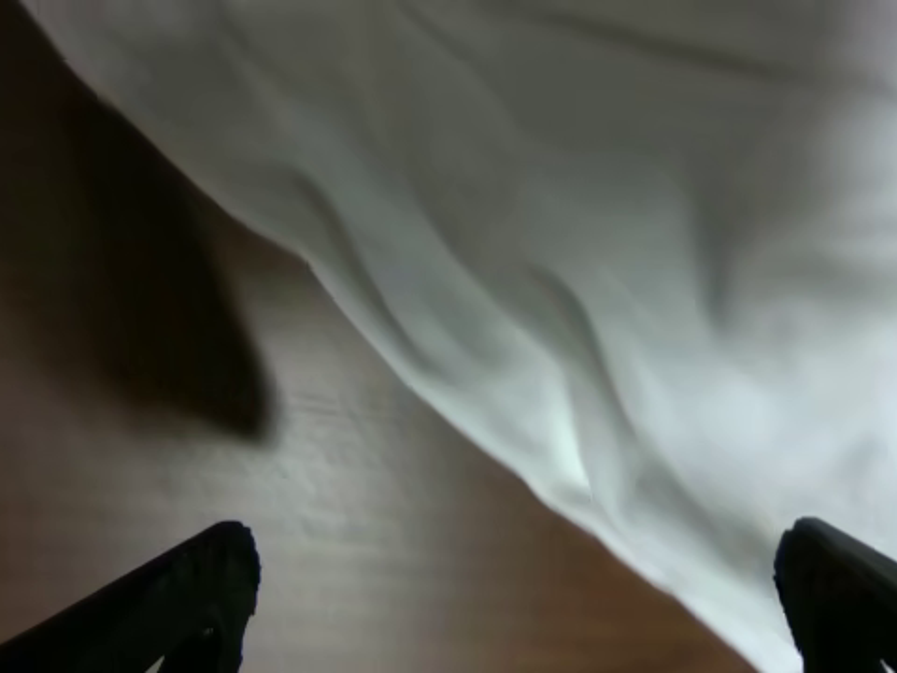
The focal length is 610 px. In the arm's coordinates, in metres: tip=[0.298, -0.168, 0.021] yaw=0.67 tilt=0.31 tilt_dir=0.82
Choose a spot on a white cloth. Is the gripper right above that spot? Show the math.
White cloth: at (705, 232)
Where the gripper would land: (472, 449)
Gap right in the image ~ 0.045 m
Gap up in the image ~ 0.042 m
Image right, in the arm's axes = (cos(yaw), sin(yaw)) = (cos(0.67), sin(0.67)) = (0.784, 0.621)
Image up, in the arm's axes = (-sin(yaw), cos(yaw)) = (-0.621, 0.784)
Move = gap right * image right + gap up * image up = 0.045 * (0.784, 0.621) + 0.042 * (-0.621, 0.784) = (0.009, 0.061) m
New position = tip + move = (0.298, -0.168) + (0.009, 0.061) = (0.307, -0.107) m
Length of the move = sqrt(0.009**2 + 0.061**2) = 0.062 m
Lined up (within 0.02 m)? 0.062 >= 0.02, so no
